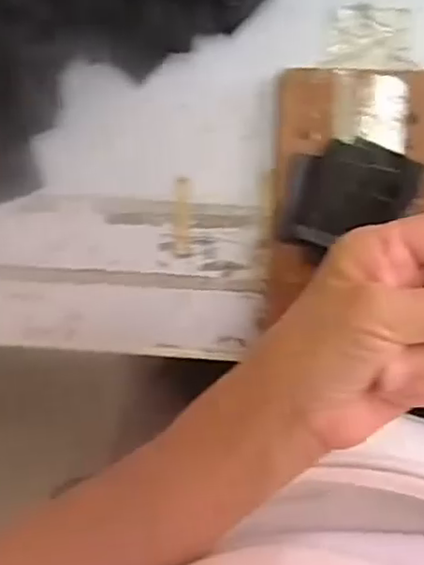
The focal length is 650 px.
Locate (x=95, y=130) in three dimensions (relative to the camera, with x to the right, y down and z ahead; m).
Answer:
(-0.074, -0.096, 0.410)

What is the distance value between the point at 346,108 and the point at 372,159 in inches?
1.39

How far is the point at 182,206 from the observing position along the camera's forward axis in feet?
1.359

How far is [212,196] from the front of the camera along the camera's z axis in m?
0.415

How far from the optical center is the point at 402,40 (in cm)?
40.0

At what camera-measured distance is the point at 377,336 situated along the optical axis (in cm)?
23.4

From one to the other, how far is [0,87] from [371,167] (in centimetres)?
23.3

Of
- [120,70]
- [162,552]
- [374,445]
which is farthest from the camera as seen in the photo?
[120,70]

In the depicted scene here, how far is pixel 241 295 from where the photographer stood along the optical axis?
413 millimetres

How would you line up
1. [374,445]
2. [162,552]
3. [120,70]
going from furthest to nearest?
[120,70] > [374,445] > [162,552]

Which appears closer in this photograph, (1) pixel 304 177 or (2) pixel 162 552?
(2) pixel 162 552

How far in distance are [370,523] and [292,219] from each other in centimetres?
17.7

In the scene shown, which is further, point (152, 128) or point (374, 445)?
point (152, 128)

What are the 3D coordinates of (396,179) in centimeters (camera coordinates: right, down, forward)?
(10.7, -6.0, 38.2)

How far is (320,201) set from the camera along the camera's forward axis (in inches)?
15.06

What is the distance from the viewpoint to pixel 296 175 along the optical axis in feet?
1.290

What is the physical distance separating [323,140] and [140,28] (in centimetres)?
13.0

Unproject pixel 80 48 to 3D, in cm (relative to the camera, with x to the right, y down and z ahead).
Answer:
(-8.0, -14.3, 39.6)

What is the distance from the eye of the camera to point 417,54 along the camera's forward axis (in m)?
0.401

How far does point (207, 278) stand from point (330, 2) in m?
0.187

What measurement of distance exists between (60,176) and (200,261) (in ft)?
0.341

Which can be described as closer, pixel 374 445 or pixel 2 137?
pixel 374 445

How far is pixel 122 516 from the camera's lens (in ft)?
0.895
